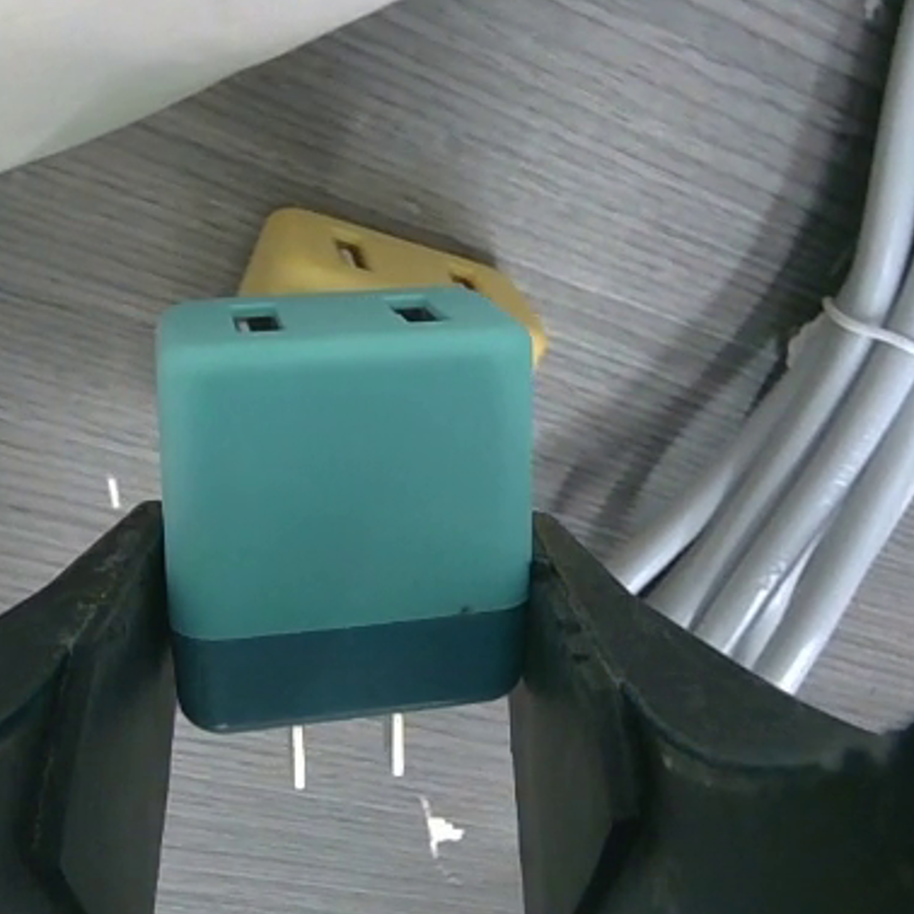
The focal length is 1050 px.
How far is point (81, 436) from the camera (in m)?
0.170
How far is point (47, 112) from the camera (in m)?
0.104
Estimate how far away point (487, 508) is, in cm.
11.5
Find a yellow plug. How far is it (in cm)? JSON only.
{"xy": [322, 255], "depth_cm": 14.3}
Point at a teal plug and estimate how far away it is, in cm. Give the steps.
Position in the image: (344, 400)
Endpoints: (166, 516), (531, 500)
Size in the image = sqrt((531 - 166)**2 + (516 - 500)**2) = 365 px
Real size ~ 4.0 cm
Depth = focal length * real size / size in the image = 1050 * 4.0 / 365 = 11.5 cm
